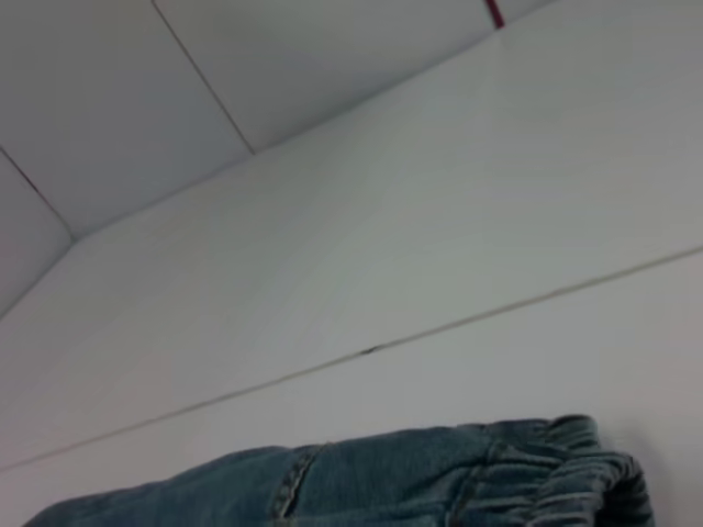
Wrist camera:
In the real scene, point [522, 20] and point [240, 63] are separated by 0.355 m, point to point.
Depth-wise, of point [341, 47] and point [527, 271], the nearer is point [527, 271].
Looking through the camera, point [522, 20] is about 0.788 m away.
